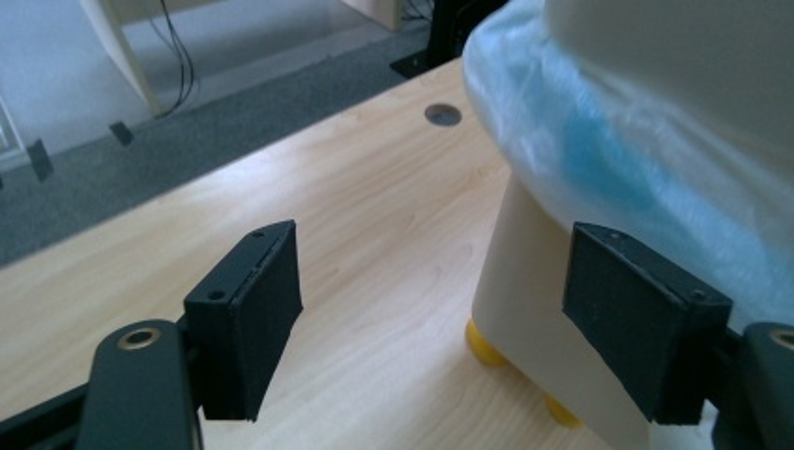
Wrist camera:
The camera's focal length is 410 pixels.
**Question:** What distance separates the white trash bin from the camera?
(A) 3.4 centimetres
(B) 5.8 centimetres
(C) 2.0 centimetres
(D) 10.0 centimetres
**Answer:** (D) 10.0 centimetres

